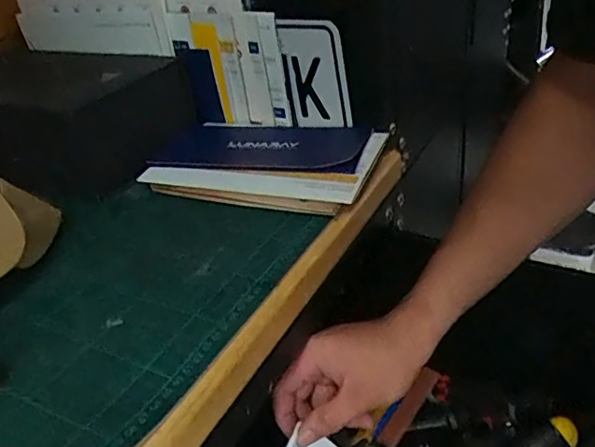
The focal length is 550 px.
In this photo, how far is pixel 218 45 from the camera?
55.8 cm

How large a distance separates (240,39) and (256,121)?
88 mm

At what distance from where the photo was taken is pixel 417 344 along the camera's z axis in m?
0.426

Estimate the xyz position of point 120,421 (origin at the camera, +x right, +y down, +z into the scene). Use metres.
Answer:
(-0.098, 0.110, 0.305)

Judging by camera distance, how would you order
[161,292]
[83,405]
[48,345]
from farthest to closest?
[161,292]
[48,345]
[83,405]

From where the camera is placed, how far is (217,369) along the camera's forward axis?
335 millimetres

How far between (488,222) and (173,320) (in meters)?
0.248

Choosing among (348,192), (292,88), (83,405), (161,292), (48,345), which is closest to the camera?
(83,405)

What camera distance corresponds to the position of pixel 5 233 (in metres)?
0.404

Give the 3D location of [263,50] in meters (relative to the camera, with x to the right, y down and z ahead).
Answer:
(-0.034, -0.173, 0.549)

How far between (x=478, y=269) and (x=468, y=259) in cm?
1.2

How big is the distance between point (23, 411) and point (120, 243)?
159mm

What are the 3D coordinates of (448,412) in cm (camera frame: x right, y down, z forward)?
(16.4, 20.5, 59.1)

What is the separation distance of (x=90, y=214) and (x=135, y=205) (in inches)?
1.57

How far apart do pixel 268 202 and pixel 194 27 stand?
20.9cm

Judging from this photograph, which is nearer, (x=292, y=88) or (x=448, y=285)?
(x=448, y=285)

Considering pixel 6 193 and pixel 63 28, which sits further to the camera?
pixel 63 28

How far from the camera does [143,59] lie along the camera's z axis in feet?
1.892

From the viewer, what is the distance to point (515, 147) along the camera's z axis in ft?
1.360

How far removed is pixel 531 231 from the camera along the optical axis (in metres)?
0.423

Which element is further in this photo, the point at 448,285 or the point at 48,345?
the point at 448,285

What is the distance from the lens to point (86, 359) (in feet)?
1.156

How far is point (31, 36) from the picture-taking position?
0.638 m
